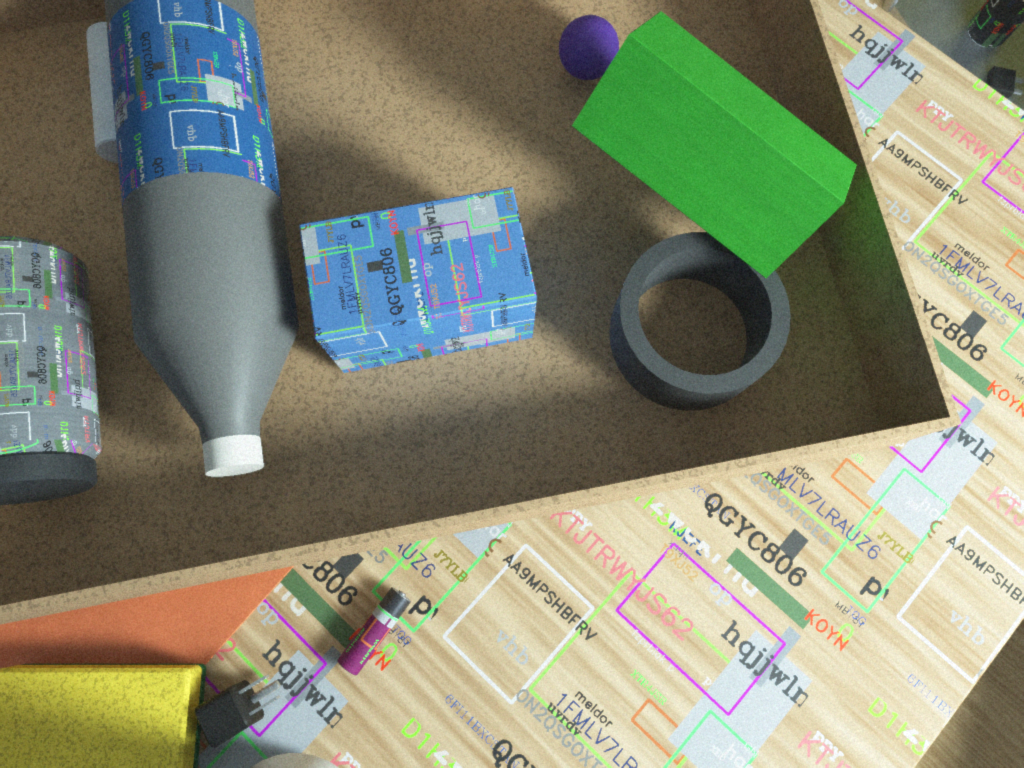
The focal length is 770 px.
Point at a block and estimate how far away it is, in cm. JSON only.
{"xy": [714, 144], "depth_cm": 40.2}
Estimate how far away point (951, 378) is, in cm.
48.4
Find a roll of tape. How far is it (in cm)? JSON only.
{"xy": [722, 274], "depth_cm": 47.1}
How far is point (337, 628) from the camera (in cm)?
44.7
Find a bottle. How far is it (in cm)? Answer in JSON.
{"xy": [202, 214], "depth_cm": 40.8}
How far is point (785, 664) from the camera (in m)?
0.444
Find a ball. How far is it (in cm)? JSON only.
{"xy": [588, 47], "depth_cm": 49.1}
